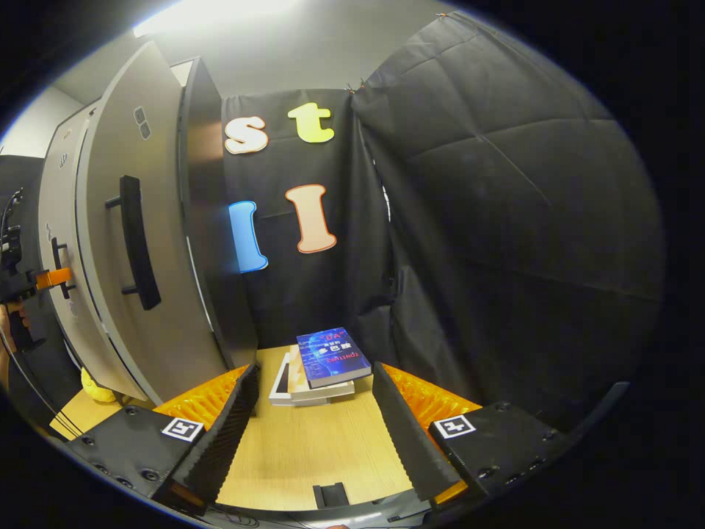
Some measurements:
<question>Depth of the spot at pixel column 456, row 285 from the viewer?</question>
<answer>296 mm</answer>
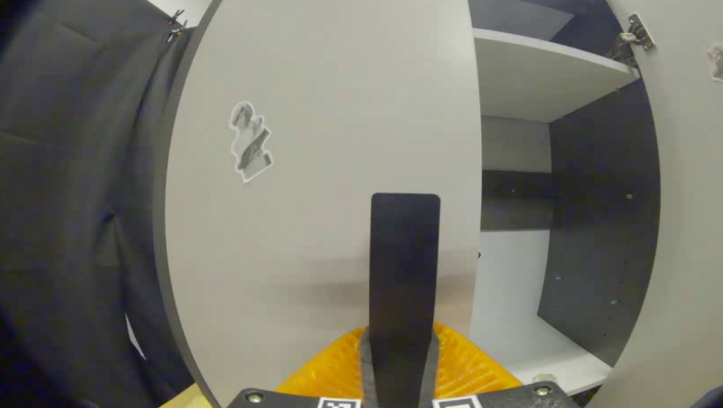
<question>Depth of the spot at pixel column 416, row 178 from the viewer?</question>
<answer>168 mm</answer>
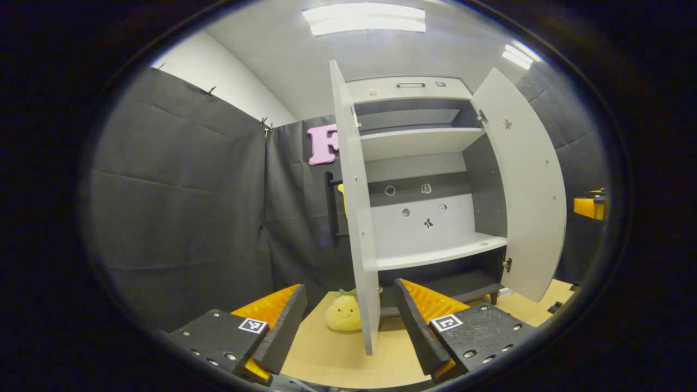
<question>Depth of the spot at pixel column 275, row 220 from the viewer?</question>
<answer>1026 mm</answer>
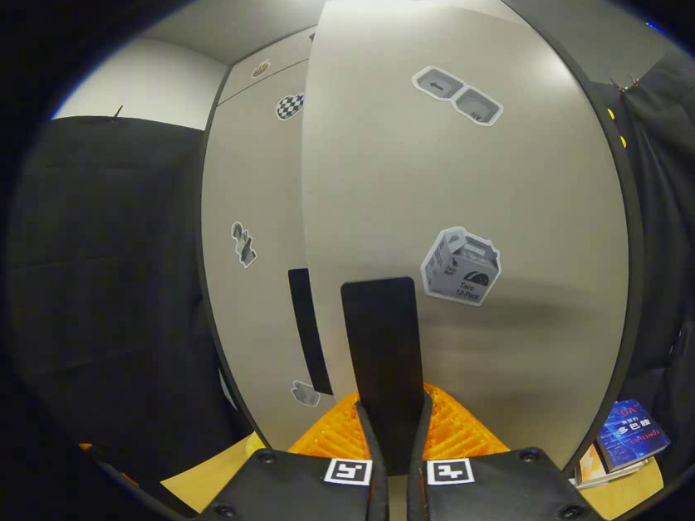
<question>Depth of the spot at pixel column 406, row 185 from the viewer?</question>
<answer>144 mm</answer>
